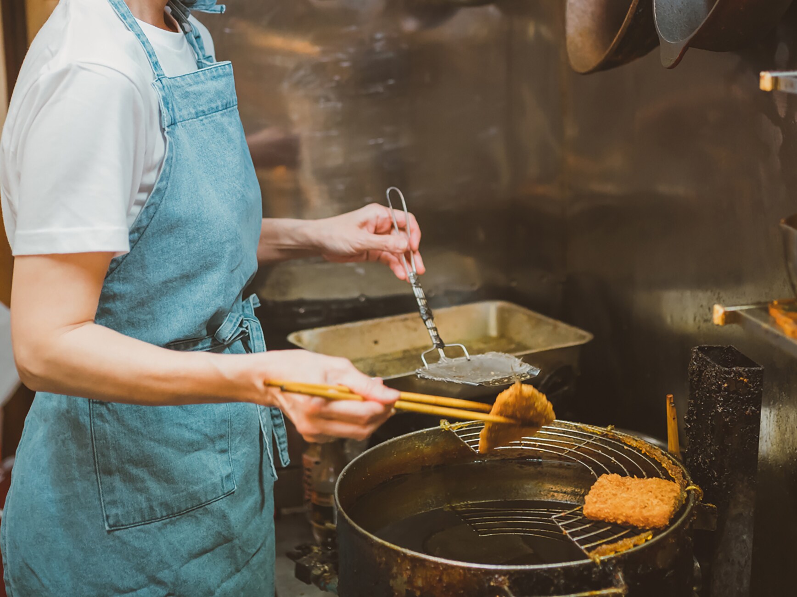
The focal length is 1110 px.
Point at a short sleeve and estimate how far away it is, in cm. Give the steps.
Pixel: (79, 161)
Opposite edges: (63, 252), (96, 65)
Apparent span = √((96 − 63)² + (252 − 65)²) = 190 px
Physical span ≈ 18.7 cm
Depth = focal length × physical span ÷ apparent span = 1110 × 18.7 ÷ 190 = 109.2 cm
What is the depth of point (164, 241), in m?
1.224
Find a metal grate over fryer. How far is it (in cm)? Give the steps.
Pixel: (570, 515)
Opposite edges: (453, 507), (681, 480)
Apparent span = √((681 − 453)² + (507 − 480)²) = 230 px
Physical span ≈ 28.7 cm
Depth = focal length × physical span ÷ apparent span = 1110 × 28.7 ÷ 230 = 138.5 cm
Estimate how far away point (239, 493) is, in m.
1.373
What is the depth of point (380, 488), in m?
1.418
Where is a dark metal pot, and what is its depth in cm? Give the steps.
Pixel: (501, 479)
Opposite edges: (339, 511), (693, 517)
Apparent span = √((693 − 339)² + (517 − 511)²) = 354 px
Physical span ≈ 44.1 cm
Depth = focal length × physical span ÷ apparent span = 1110 × 44.1 ÷ 354 = 138.3 cm
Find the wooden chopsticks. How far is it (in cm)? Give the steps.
Pixel: (404, 401)
Opposite edges: (268, 382), (516, 422)
Apparent span = √((516 − 268)² + (422 − 382)²) = 251 px
Physical span ≈ 25.7 cm
Depth = focal length × physical span ÷ apparent span = 1110 × 25.7 ÷ 251 = 113.7 cm
